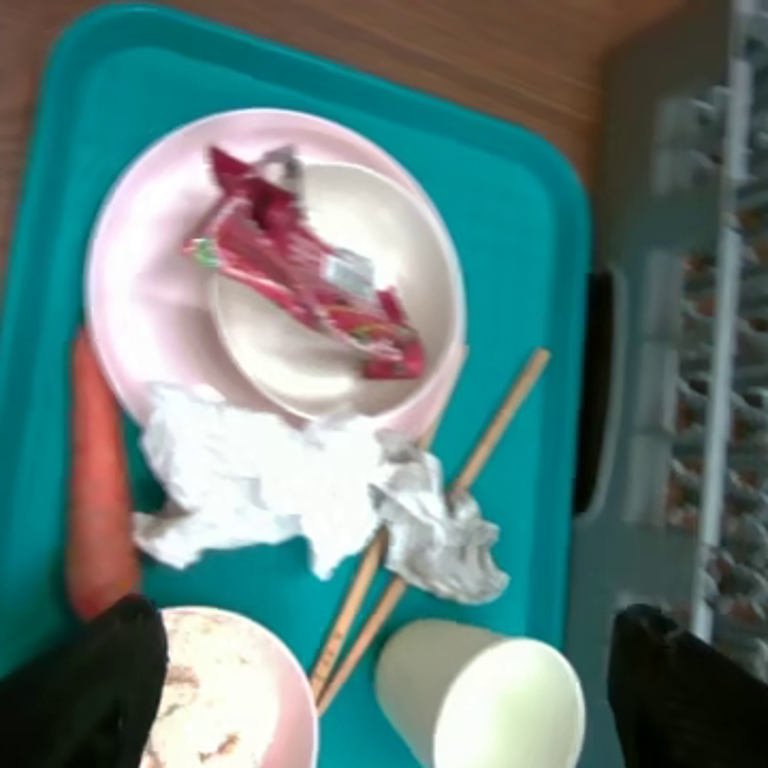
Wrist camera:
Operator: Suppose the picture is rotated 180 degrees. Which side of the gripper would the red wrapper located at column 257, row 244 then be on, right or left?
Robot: Right
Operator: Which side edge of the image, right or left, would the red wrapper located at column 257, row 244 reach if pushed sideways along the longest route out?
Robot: Right
